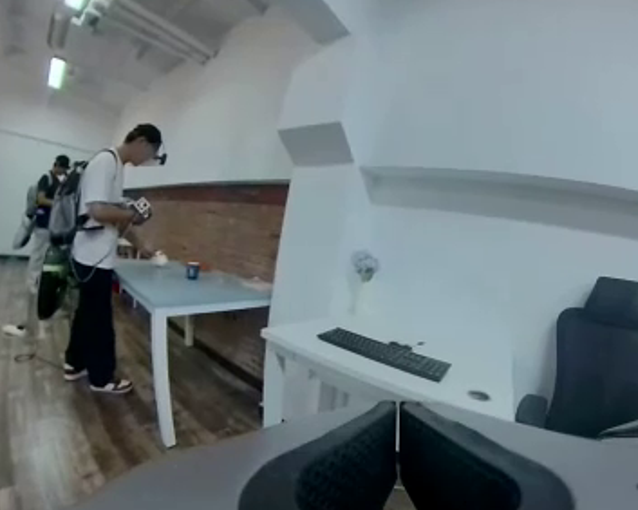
Compute the norm of the vector from the keyboard at column 384, row 351 to the spot at column 544, row 351. Give it in meters. It may not be in the frame, in which case answer 'N/A'.
0.717 m
what depth is the spot at column 456, row 51 at
Give it in meters.
1.022 m
quick check: the spot at column 402, row 319 or the spot at column 210, row 328 closer to cam?
the spot at column 402, row 319
